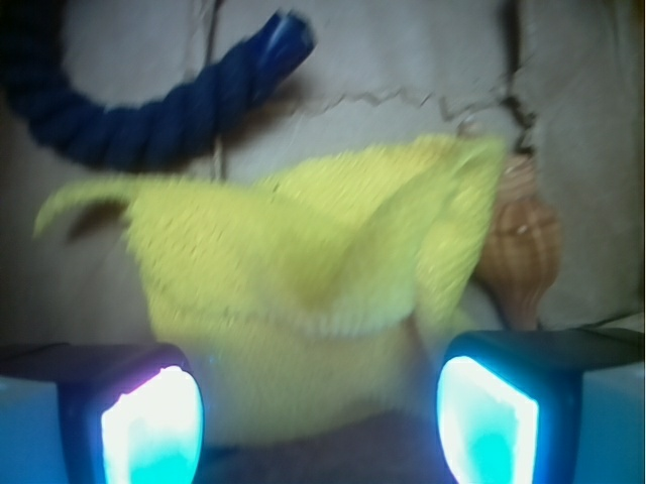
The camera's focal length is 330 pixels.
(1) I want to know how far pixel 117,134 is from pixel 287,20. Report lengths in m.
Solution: approximately 0.058 metres
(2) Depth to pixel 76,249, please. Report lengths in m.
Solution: approximately 0.099 metres
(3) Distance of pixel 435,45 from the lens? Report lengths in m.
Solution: approximately 0.109 metres
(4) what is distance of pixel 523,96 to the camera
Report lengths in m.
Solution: approximately 0.106 metres
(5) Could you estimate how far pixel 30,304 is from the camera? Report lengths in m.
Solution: approximately 0.098 metres
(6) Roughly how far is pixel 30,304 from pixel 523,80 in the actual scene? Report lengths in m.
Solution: approximately 0.175 metres
